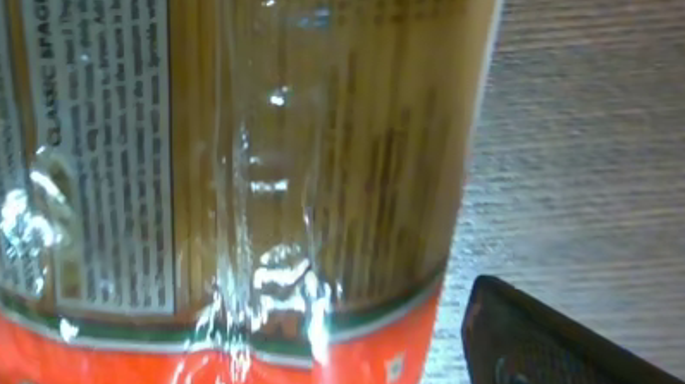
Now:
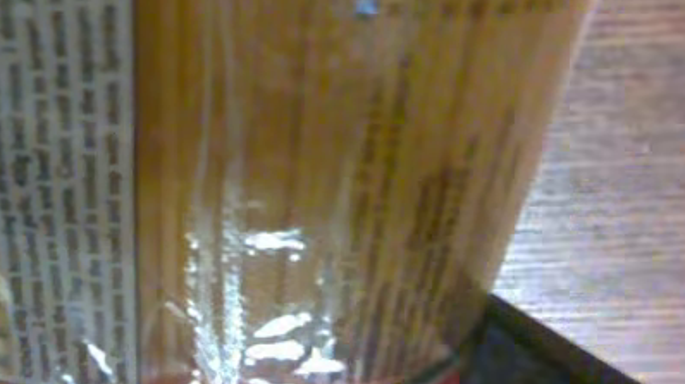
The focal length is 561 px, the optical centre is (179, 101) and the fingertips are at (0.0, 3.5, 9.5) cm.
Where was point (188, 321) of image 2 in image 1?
[210, 253]
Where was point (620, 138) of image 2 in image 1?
[554, 123]
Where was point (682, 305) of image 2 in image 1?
[626, 267]
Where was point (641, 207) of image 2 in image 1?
[579, 181]
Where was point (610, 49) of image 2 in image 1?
[535, 51]
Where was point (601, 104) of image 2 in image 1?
[534, 96]
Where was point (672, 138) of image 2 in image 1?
[596, 122]
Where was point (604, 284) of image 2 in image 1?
[558, 250]
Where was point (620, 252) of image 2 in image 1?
[568, 220]
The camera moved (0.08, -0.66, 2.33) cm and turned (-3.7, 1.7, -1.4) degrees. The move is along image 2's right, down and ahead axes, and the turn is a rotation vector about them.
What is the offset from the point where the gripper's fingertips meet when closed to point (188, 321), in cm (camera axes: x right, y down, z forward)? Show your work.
Same point in image 1: (210, 253)
Lens distortion: small
Corrected for the turn = (210, 253) rotated by (3.7, -1.7, 1.4) degrees = (190, 215)
Shift in y = 215 - 321 = -106 px
Pixels from centre = 215 - 101 = 114 px
Depth = (focal length · move down - pixels from centre · move ahead) / shift = (561 · (-0.66) - 114 · 2.33) / (-106) = (-370.26 - 265.62) / (-106) = -635.88 / (-106) = 6.0 cm
Right of the camera = (x - centre x) · depth / focal length = (188 - 179) · 6.0 / 561 = 0.1 cm
Down from the camera = (y - centre y) · depth / focal length = (321 - 101) · 6.0 / 561 = 2.4 cm
From the fingertips = (right, down, depth) - fingertips = (0.1, 2.4, 6.0) - (0.0, 3.5, 9.5) = (0.1, -1.1, -3.5) cm
If I closed now, would that point be between the fingertips? no
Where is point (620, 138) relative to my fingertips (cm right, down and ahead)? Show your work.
Same point in image 1: (554, 123)
Lens distortion: small
Corrected for the turn = (554, 123) rotated by (3.7, -1.7, 1.4) degrees = (530, 95)
Shift in x = 530 - 620 = -90 px
Pixels from centre = 530 - 179 = 351 px
Depth = (focal length · move right - pixels from centre · move ahead) / shift = (561 · 0.08 - 351 · 2.33) / (-90) = (44.88 - 817.83) / (-90) = -772.95 / (-90) = 8.6 cm
Right of the camera ≈ 6.9 cm
Down from the camera ≈ 0.6 cm
From the fingertips = (right, down, depth) - fingertips = (6.9, 0.6, 8.6) - (0.0, 3.5, 9.5) = (6.9, -2.9, -0.9) cm
If I closed now, would that point be between the fingertips? no
